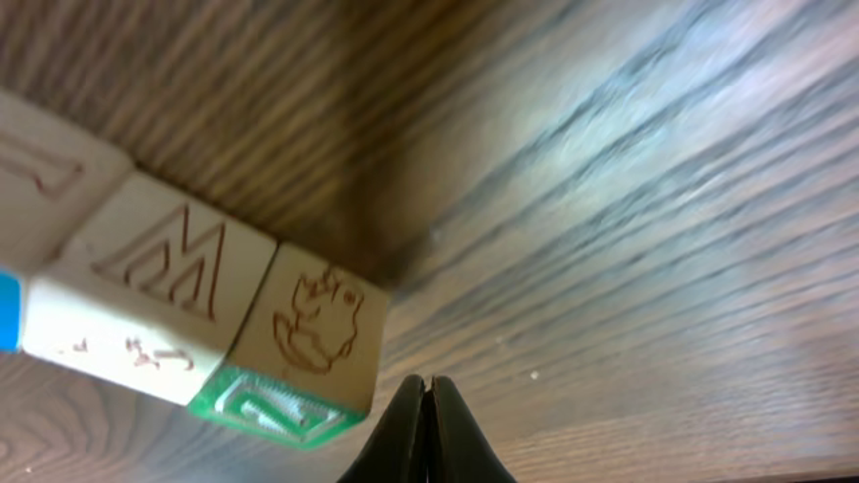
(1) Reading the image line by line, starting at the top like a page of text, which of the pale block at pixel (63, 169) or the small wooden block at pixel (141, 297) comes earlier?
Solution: the pale block
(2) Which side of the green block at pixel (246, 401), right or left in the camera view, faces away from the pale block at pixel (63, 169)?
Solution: right
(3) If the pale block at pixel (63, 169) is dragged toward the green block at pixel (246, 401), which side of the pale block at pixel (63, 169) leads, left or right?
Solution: right
